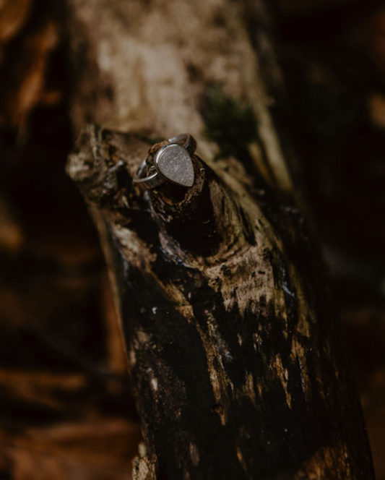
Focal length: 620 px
**Question:** Planning a pinch grasp on the druzy stone: how wide is it?
**Answer:** 1.0 cm

**Question:** In the real world, how long is the ring @ (169, 164)?
**Answer:** 2.0 cm

**Question:** Sanity check: how long is the druzy stone really?
**Answer:** 1.3 cm

**Question:** Give the depth of the druzy stone relative to the camera.
**Answer:** 17.7 cm

